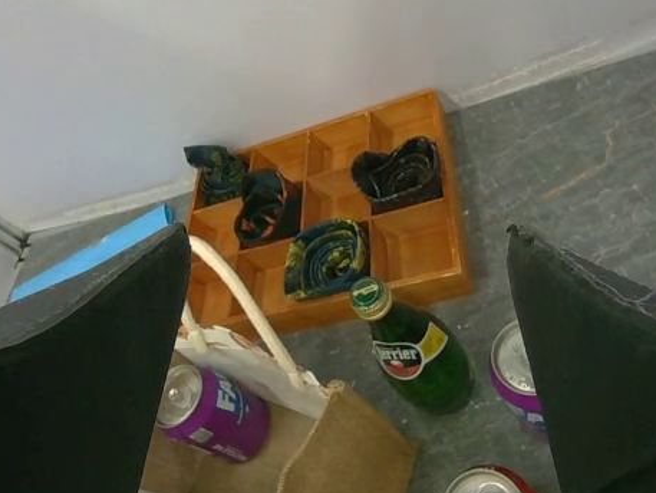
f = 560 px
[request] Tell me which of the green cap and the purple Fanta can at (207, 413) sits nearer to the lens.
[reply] Of the green cap and the purple Fanta can at (207, 413), the shallower in depth is the green cap.
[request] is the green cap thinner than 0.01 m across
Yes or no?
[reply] No
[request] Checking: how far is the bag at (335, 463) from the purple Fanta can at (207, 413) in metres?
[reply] The estimated distance from the purple Fanta can at (207, 413) to the bag at (335, 463) is 0.140 m.
